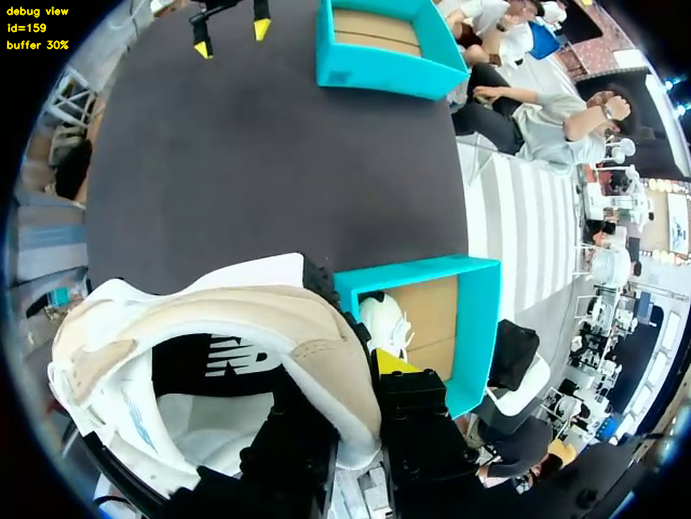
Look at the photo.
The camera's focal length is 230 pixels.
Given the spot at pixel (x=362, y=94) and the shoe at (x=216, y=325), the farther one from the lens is the spot at pixel (x=362, y=94).
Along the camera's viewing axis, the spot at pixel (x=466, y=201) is one hundred forty-three centimetres out.
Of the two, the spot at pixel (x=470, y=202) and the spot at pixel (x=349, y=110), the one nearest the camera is the spot at pixel (x=349, y=110).
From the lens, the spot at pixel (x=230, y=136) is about thirty-four centimetres away.
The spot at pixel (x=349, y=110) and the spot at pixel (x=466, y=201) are one hundred twenty-nine centimetres apart.
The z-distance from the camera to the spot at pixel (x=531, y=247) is one hundred seventy-six centimetres.
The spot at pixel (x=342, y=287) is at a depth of thirty-six centimetres.
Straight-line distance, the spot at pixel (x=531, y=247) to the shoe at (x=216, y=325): two hundred forty-three centimetres.
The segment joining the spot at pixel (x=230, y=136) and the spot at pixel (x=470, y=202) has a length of one hundred fifty-two centimetres.
